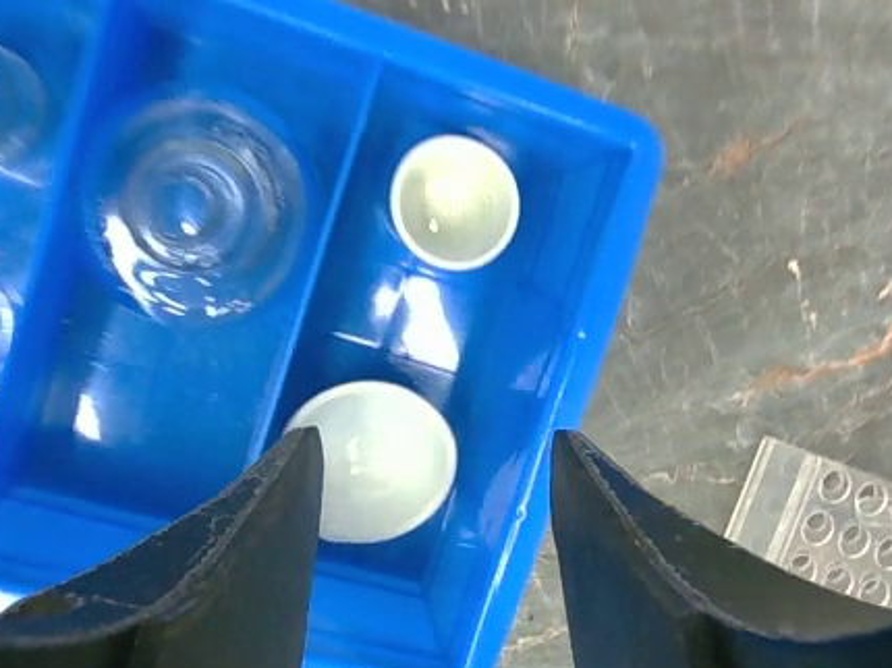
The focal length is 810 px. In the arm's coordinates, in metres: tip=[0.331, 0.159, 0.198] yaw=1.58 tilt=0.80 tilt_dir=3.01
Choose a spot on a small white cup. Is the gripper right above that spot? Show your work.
Small white cup: at (453, 191)
Spot straight below the gripper: (375, 356)
Gap right in the picture ≈ 0.025 m
Gap up in the picture ≈ 0.061 m
Picture right, in the arm's axes = (cos(yaw), sin(yaw)) = (cos(1.58), sin(1.58)) = (-0.009, 1.000)
Picture up, in the arm's axes = (-sin(yaw), cos(yaw)) = (-1.000, -0.009)
Move = gap right * picture right + gap up * picture up = 0.025 * (-0.009, 1.000) + 0.061 * (-1.000, -0.009) = (-0.061, 0.024) m
Target = tip + move = (0.331, 0.159) + (-0.061, 0.024) = (0.270, 0.183) m
Distance to move = sqrt((-0.061)^2 + 0.024^2) = 0.066 m
Lined up (within 0.02 m)? 0.066 >= 0.02, so no
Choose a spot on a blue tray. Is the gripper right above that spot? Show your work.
Blue tray: at (115, 420)
Spot straight below the gripper: (375, 356)
Gap right in the picture ≈ -0.100 m
Gap up in the picture ≈ -0.022 m
Picture right, in the arm's axes = (cos(yaw), sin(yaw)) = (cos(1.58), sin(1.58)) = (-0.009, 1.000)
Picture up, in the arm's axes = (-sin(yaw), cos(yaw)) = (-1.000, -0.009)
Move = gap right * picture right + gap up * picture up = -0.100 * (-0.009, 1.000) + (-0.022) * (-1.000, -0.009) = (0.023, -0.100) m
Target = tip + move = (0.331, 0.159) + (0.023, -0.100) = (0.354, 0.059) m
Distance to move = sqrt(0.023^2 + (-0.100)^2) = 0.103 m
Lined up (within 0.02 m)? 0.103 >= 0.02, so no
